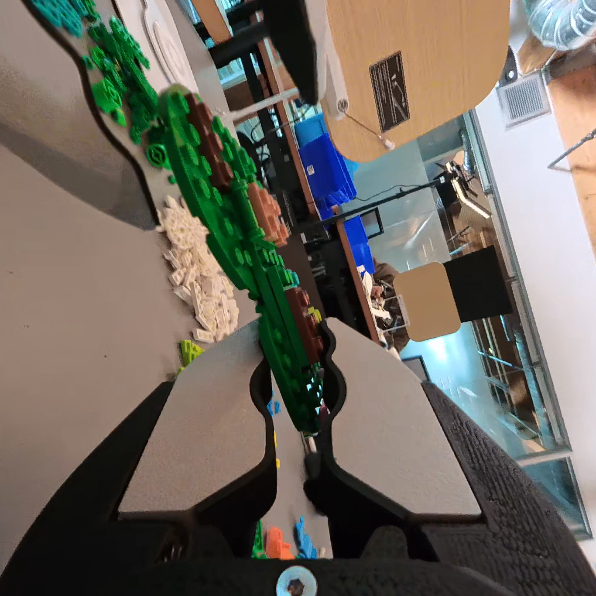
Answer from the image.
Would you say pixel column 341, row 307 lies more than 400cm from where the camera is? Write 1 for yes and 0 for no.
0

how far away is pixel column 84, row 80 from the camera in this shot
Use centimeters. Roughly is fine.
8cm

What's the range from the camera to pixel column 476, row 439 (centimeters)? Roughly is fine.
7cm

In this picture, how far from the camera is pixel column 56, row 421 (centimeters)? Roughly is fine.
13cm

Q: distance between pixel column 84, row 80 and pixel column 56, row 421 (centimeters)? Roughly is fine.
12cm

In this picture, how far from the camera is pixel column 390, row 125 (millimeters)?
461mm

